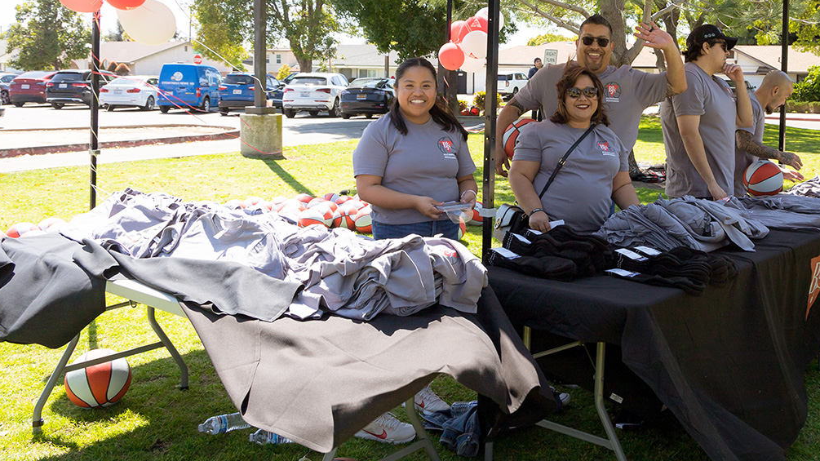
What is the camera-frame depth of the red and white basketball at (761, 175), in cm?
416.0
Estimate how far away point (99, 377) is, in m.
3.05
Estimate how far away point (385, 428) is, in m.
2.83
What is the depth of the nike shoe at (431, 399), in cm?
309.8
